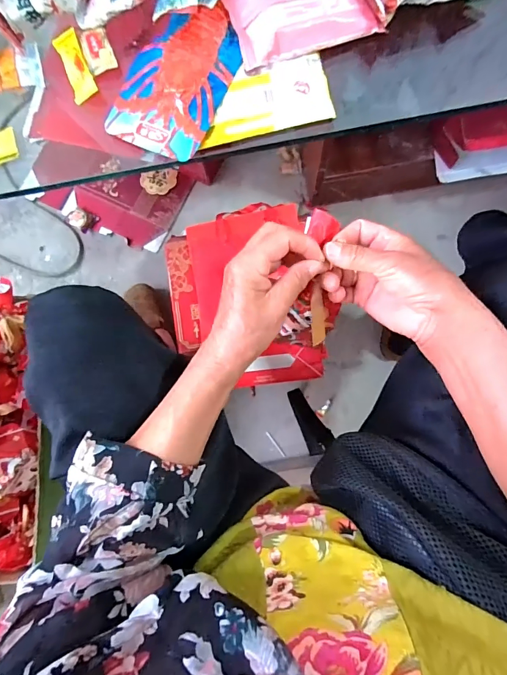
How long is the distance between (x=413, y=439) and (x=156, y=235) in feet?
2.298

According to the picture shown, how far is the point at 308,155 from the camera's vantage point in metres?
0.838

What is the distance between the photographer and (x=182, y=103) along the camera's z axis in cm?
34.7

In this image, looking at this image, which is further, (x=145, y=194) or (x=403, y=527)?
(x=145, y=194)

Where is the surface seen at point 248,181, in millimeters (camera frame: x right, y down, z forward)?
(-11, -373, 874)

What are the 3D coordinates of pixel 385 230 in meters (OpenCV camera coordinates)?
(0.117, -0.095, 0.324)

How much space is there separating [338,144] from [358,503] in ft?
2.023

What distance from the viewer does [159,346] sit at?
368 millimetres

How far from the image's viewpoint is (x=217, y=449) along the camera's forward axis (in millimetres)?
420

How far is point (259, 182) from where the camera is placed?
868 mm

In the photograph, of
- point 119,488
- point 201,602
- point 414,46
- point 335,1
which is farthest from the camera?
point 414,46

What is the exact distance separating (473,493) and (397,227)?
0.697 meters

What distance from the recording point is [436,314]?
0.286 meters

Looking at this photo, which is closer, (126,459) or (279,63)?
(126,459)

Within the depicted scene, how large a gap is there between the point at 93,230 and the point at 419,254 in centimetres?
77.8

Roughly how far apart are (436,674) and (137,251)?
83.9cm

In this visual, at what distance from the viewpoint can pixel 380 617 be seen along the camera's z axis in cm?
24.0

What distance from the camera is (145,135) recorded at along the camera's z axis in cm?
35.3

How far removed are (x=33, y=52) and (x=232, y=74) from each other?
0.211m

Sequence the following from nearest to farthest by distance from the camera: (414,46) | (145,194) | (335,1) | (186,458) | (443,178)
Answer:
(186,458) < (335,1) < (414,46) < (443,178) < (145,194)

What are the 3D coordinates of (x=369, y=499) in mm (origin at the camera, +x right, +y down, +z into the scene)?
(110, 153, 345)

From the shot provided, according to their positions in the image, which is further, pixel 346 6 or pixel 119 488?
pixel 346 6

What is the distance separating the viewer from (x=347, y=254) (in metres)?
0.310
